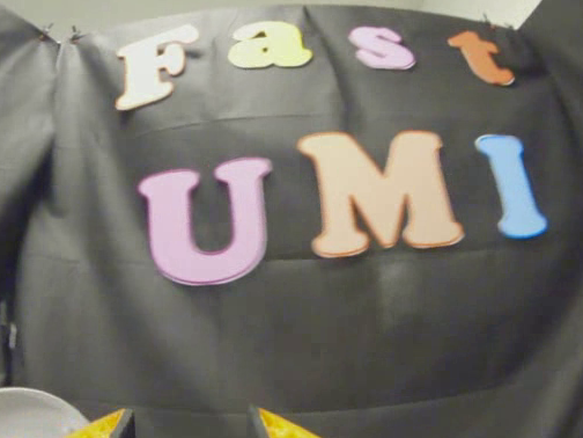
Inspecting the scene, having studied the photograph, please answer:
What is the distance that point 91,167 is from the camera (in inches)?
33.78

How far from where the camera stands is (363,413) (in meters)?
0.620

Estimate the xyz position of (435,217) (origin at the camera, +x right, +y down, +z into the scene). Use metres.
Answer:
(0.307, -0.012, 0.764)

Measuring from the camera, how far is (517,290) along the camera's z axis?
70.7 centimetres

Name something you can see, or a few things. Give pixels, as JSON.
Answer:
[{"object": "toilet lid", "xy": [5, 430]}]

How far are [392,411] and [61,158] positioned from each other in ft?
3.418

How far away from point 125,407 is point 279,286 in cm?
42.1

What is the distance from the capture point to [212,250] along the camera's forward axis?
29.69 inches

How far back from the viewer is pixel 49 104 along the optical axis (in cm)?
92.5

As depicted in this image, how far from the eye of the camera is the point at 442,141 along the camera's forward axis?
84.6 cm

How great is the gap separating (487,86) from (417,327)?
0.796m

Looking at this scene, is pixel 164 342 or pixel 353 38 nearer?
pixel 164 342

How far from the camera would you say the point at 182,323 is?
2.275 feet

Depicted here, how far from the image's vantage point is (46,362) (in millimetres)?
636

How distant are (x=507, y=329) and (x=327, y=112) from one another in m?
0.675

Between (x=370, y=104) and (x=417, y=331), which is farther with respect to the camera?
(x=370, y=104)

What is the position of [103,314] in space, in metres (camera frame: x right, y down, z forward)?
(-0.391, 0.228, 0.701)

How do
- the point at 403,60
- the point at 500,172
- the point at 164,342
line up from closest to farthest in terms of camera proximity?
the point at 164,342 < the point at 500,172 < the point at 403,60
